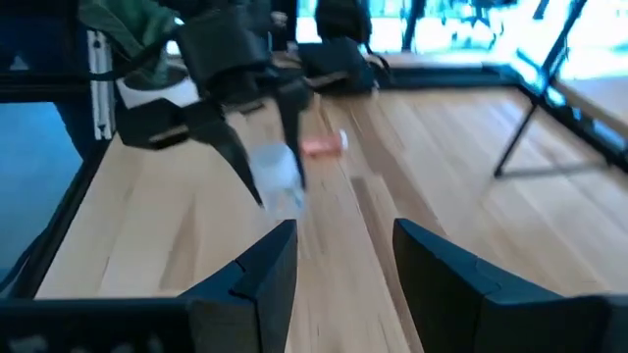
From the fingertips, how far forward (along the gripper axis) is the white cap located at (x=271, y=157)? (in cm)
13.1
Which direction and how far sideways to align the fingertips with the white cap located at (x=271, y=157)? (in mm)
left: 48
